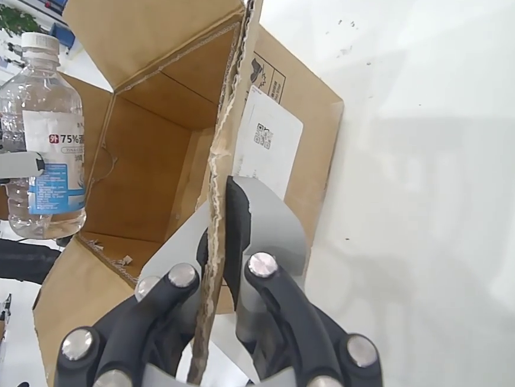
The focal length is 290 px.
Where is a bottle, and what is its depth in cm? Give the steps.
Position in the image: (42, 119)
Edge pixels: (35, 33), (51, 239)
Size in pixels = √((51 − 35)² + (239 − 33)²) = 207 px
Physical size ≈ 18.8 cm
Depth = focal length × physical size ÷ size in pixels = 290 × 18.8 ÷ 207 = 26.3 cm
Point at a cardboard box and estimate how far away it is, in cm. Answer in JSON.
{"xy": [156, 8], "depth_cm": 26.0}
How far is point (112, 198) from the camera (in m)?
0.461
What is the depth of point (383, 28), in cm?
29.1
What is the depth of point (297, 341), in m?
0.065
